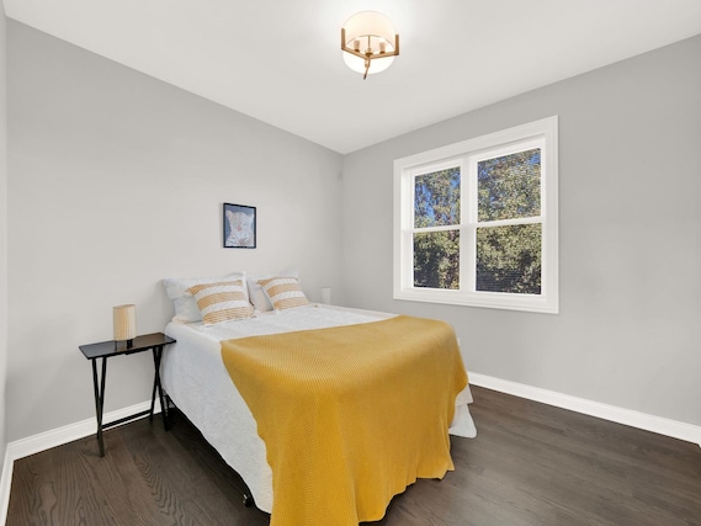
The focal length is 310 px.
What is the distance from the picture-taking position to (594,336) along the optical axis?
7.83ft

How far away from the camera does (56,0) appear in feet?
6.23

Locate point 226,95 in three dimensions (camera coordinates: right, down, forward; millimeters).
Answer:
(-1133, -1537, 2882)

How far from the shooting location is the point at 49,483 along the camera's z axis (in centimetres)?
177

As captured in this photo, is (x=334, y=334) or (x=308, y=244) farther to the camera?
(x=308, y=244)

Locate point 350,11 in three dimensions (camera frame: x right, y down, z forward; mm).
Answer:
(4, -1511, 1863)

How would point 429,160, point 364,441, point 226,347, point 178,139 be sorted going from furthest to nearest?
point 429,160 → point 178,139 → point 226,347 → point 364,441

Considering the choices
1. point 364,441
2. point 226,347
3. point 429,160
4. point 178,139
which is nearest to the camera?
point 364,441

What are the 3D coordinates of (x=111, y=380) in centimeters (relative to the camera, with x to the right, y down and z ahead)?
(-179, 88, 239)

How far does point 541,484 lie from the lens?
5.40ft

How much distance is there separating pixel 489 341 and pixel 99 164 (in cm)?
357

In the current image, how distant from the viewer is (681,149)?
205cm

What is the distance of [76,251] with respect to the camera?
2.26 meters

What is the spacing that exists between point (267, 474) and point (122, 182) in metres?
2.36

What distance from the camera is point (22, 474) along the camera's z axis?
1.85 m

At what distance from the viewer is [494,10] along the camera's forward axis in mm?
1846

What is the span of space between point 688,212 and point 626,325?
2.88ft

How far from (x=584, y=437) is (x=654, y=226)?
1.58 metres

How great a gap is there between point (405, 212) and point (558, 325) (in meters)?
1.96

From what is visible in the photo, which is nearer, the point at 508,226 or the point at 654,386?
the point at 654,386

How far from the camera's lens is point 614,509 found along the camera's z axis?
1467mm

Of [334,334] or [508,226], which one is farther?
[508,226]

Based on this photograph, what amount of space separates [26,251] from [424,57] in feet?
9.88
